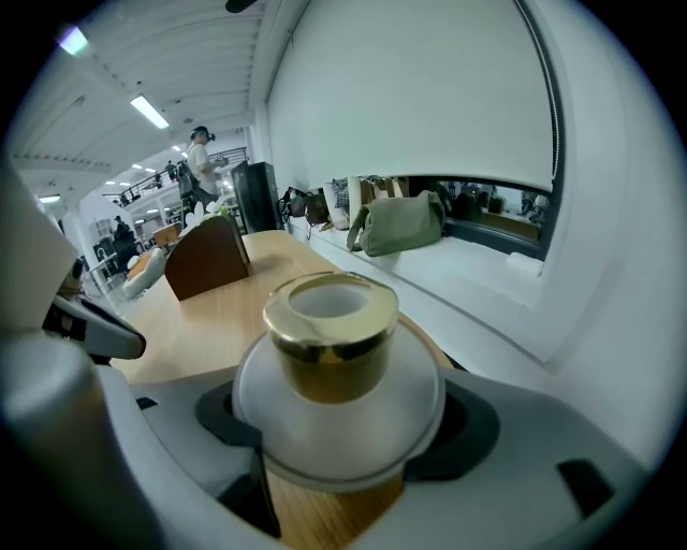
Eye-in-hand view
**what depth is the green bag seen at (404, 222) at
Report lengths in centimetres. No need to be exact.**
~47 cm

**Please determine whether point (201, 206) is closer to the camera than point (238, 145).**
yes

**depth check: point (265, 175) vs point (467, 234), which is farther**
point (265, 175)

**Is it more than 60 cm from the camera to point (436, 279)?**
no

**Find the depth of point (427, 241). Report lengths in centimetres. No need to be exact.**
~51 cm

**Work out how far point (254, 208) is from the camera's viewpoint. Report lengths in centimetres. No need to be exact.**
~166 cm

**Distance between the green bag seen at (404, 222) and point (265, 175) please
Report lengths in centimetres. No need to be exact.**
~181 cm

